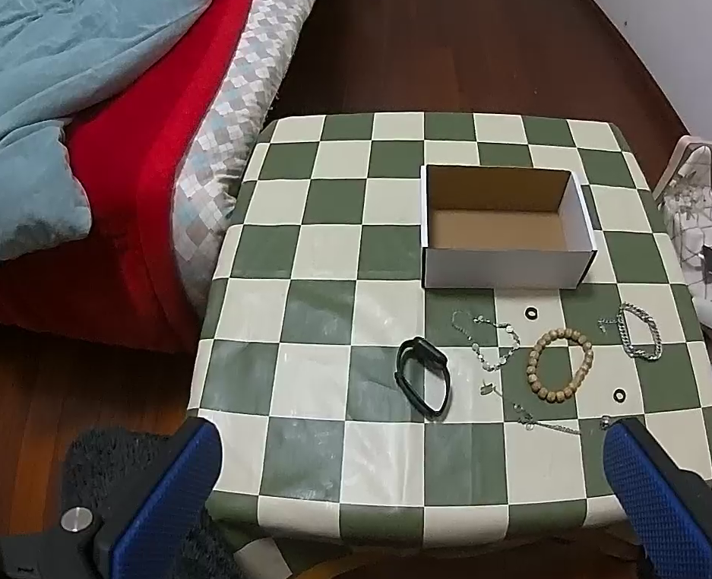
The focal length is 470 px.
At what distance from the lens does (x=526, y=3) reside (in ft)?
6.040

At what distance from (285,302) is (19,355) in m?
1.005

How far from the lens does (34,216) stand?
1.697 ft

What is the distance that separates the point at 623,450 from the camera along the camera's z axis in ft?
0.303

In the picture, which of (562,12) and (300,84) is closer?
(300,84)

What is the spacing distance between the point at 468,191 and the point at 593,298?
19.4 cm

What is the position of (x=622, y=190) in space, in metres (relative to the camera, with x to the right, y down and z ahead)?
(0.368, -0.139, 0.563)

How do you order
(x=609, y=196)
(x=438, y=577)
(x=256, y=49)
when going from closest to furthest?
1. (x=609, y=196)
2. (x=438, y=577)
3. (x=256, y=49)

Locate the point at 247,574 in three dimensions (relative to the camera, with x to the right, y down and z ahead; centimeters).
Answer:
(-12.4, 30.2, 42.4)

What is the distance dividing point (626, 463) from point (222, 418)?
16.56 inches

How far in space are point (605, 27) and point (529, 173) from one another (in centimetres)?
178.3

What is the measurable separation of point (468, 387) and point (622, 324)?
0.193 m

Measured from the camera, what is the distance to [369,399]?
44.7 centimetres

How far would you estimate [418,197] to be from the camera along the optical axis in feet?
1.912

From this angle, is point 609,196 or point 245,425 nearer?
point 245,425

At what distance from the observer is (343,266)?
536 mm

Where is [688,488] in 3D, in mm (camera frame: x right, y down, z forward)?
(65, 41, 69)

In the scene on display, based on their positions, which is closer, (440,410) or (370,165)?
(440,410)

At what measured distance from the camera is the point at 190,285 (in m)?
0.651

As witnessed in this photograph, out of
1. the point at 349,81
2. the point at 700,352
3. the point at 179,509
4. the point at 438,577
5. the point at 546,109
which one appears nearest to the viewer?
the point at 179,509

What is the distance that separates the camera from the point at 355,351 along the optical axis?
1.565ft

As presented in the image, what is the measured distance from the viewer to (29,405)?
95.2 centimetres
